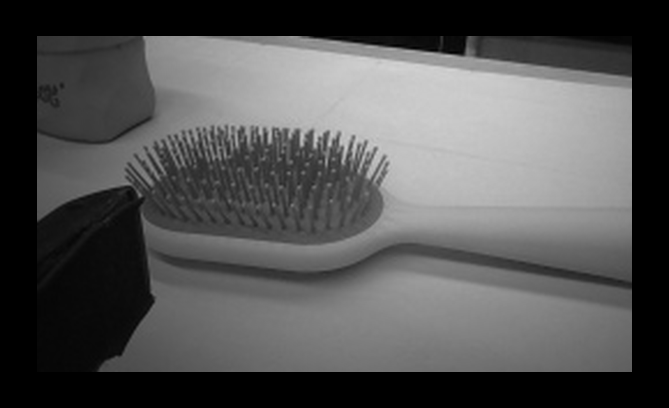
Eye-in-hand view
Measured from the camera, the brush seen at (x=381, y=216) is 21.5 cm away.
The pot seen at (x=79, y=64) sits 28.9 cm from the camera.
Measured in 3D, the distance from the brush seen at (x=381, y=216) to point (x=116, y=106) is 19.2 cm.
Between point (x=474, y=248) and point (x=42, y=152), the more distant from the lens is point (x=42, y=152).
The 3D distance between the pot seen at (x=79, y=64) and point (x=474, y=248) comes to 24.0 cm.
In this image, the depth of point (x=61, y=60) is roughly 28.6 cm.
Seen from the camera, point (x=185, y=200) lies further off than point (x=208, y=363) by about 3.6 cm.
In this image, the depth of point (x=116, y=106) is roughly 31.0 cm.
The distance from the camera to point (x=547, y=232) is 20.3 cm.
